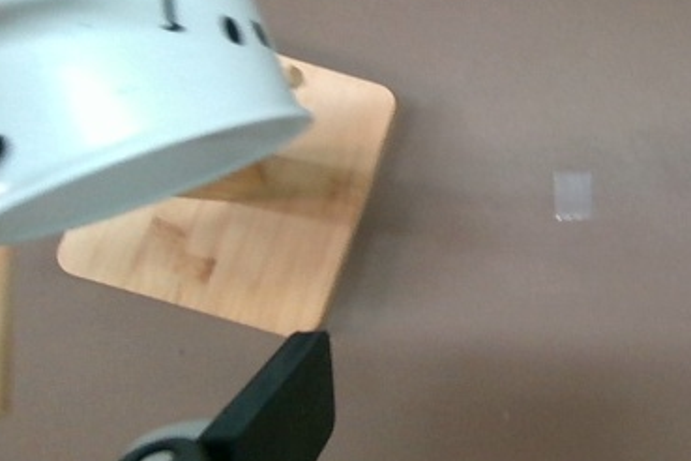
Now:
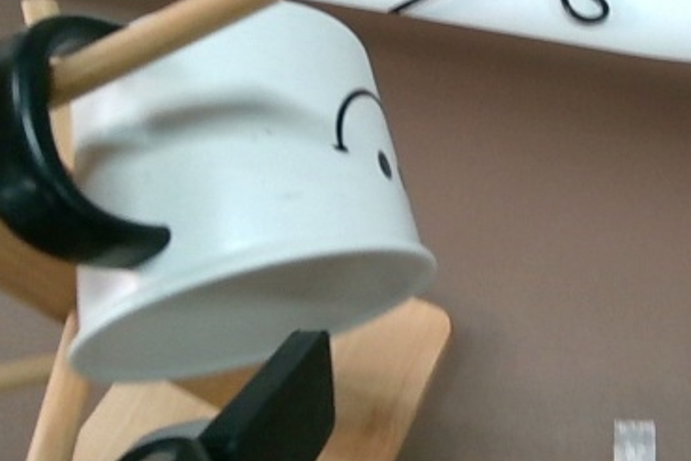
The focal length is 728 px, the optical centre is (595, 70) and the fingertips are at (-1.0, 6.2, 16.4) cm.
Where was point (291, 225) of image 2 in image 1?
[134, 119]
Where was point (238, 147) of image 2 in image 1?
[57, 45]
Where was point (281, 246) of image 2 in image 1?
[128, 141]
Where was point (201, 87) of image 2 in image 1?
out of view
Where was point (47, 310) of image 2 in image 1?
out of view
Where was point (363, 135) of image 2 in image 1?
[203, 3]
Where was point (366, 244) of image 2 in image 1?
[222, 123]
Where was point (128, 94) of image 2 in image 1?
out of view
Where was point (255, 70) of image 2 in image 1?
out of view
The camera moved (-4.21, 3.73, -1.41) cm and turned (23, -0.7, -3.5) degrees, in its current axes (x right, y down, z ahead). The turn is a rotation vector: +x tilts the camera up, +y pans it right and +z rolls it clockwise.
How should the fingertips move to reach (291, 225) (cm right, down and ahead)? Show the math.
Match in image 1: (134, 119)
Lens distortion: small
Corrected for the turn = (134, 119) rotated by (-23, 0.7, 3.5) degrees = (86, 403)
Shift in x = 86 - 291 = -205 px
Pixels from centre = 86 - 595 = -509 px
Depth = (focal length × move right - pixels from centre × move ahead) / shift = (728 × (-4.21) - (-509) × (-1.41)) / (-205) = (-3064.88 - 717.69) / (-205) = -3782.57 / (-205) = 18.5 cm
Right of the camera = (x - centre x) × depth / focal length = (291 - 595) × 18.5 / 728 = -7.7 cm
Down from the camera = (y - centre y) × depth / focal length = (225 - 70) × 18.5 / 728 = 3.9 cm
From the fingertips = (right, down, depth) - fingertips = (-7.7, 3.9, 18.5) - (-1.0, 6.2, 16.4) = (-6.7, -2.3, 2.1) cm
Between the fingers? no
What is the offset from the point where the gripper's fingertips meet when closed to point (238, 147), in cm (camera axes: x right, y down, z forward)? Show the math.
Match in image 1: (57, 45)
Lens distortion: small
Corrected for the turn = (57, 45) rotated by (-23, 0.7, 3.5) degrees = (32, 313)
Shift in x = 32 - 238 = -206 px
Pixels from centre = 32 - 595 = -563 px
Depth = (focal length × move right - pixels from centre × move ahead) / shift = (728 × (-4.21) - (-563) × (-1.41)) / (-206) = (-3064.88 - 793.83) / (-206) = -3858.71 / (-206) = 18.7 cm
Right of the camera = (x - centre x) × depth / focal length = (238 - 595) × 18.7 / 728 = -9.2 cm
Down from the camera = (y - centre y) × depth / focal length = (147 - 70) × 18.7 / 728 = 2.0 cm
From the fingertips = (right, down, depth) - fingertips = (-9.2, 2.0, 18.7) - (-1.0, 6.2, 16.4) = (-8.2, -4.2, 2.3) cm
Between the fingers? no
